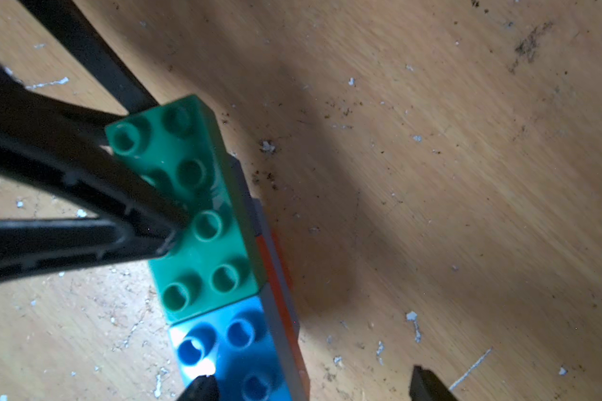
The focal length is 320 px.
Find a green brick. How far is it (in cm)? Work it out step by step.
Location: (165, 141)
Endpoints: (157, 107), (222, 306)
Size in the image = √((222 − 157)² + (306 − 107)²) = 209 px
Actual size ≈ 6.2 cm
Distance from the camera = focal length × actual size / size in the image = 320 × 6.2 / 209 = 9.5 cm
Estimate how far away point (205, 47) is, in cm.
17.9
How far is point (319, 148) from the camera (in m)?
0.177
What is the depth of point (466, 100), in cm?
17.5
